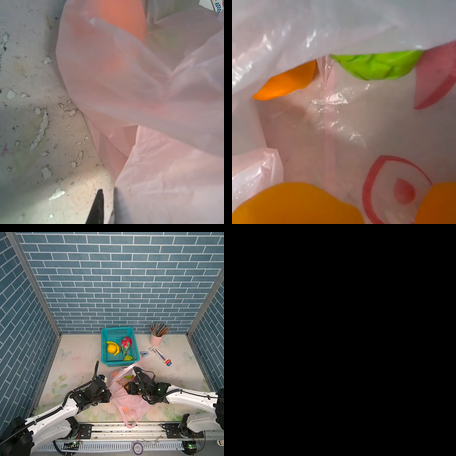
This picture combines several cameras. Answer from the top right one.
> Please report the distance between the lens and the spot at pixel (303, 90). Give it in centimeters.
19.2 cm
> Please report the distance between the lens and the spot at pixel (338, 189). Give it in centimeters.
17.4 cm
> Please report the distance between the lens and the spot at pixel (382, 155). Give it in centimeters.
16.9 cm
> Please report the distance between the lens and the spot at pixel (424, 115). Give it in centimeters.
16.5 cm
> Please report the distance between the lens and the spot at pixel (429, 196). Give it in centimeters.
14.5 cm
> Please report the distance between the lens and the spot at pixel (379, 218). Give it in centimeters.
16.5 cm
